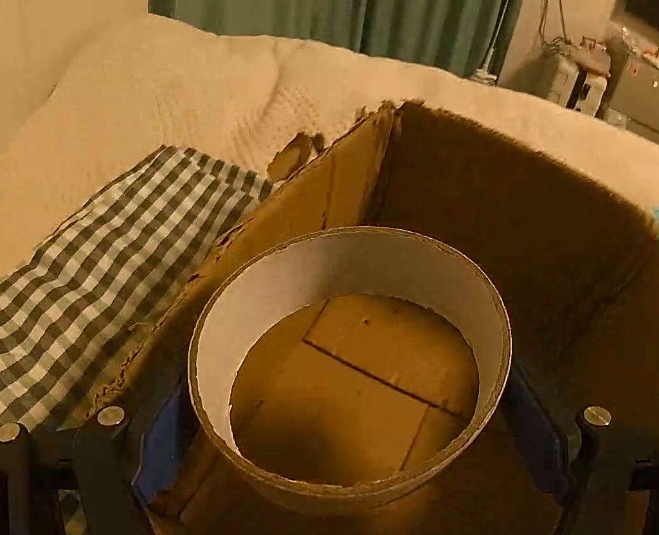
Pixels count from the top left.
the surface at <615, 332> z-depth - 219mm
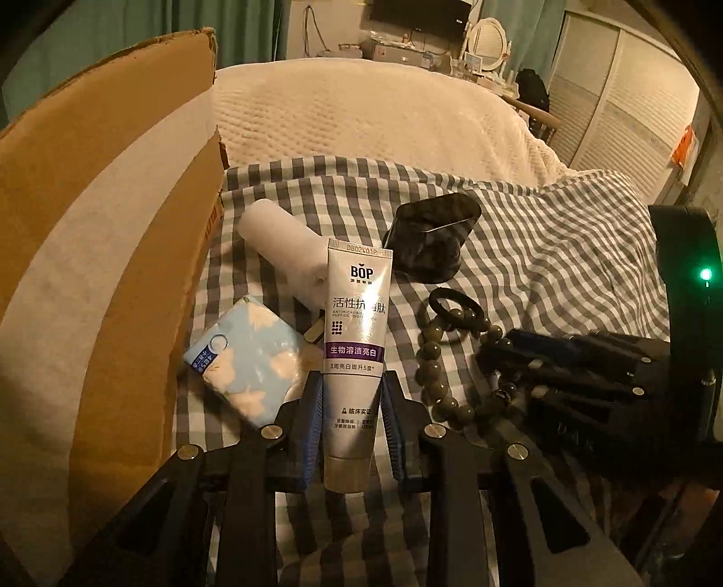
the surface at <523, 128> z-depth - 386mm
